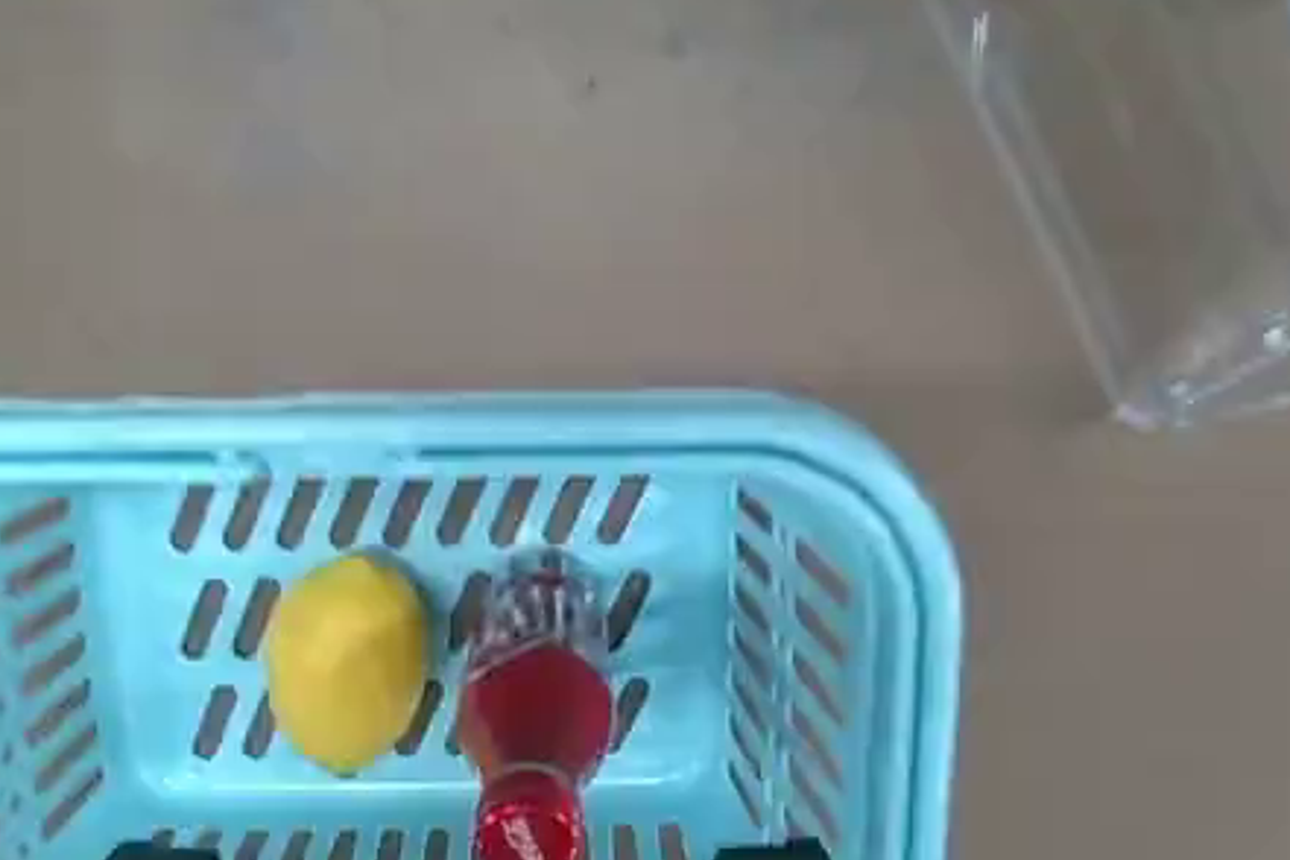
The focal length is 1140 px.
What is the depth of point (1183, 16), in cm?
41.6
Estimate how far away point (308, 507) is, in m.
0.463
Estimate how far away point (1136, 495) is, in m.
0.462
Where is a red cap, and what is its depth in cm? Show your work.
Position in the image: (527, 820)
Edges: (475, 829), (583, 829)
Size in the image = 583 - 475 = 108 px
True size ≈ 2.8 cm
Distance from the camera = focal length * true size / size in the image = 1140 * 2.8 / 108 = 29.6 cm
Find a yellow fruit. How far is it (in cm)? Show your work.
Position in the image: (346, 642)
Edges: (346, 557), (346, 773)
Size in the image = 773 - 557 = 216 px
True size ≈ 8.4 cm
Distance from the camera = focal length * true size / size in the image = 1140 * 8.4 / 216 = 44.3 cm
